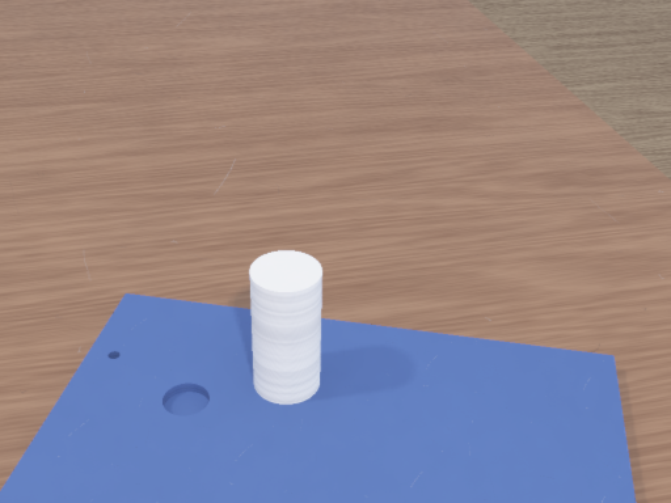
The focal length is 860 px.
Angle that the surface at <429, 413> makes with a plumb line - 90°
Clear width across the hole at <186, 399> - 18 millimetres
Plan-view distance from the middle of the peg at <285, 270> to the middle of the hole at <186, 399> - 40 millimetres
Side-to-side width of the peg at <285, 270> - 26 millimetres
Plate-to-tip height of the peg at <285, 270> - 53 millimetres
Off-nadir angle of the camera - 56°
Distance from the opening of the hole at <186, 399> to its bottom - 5 millimetres
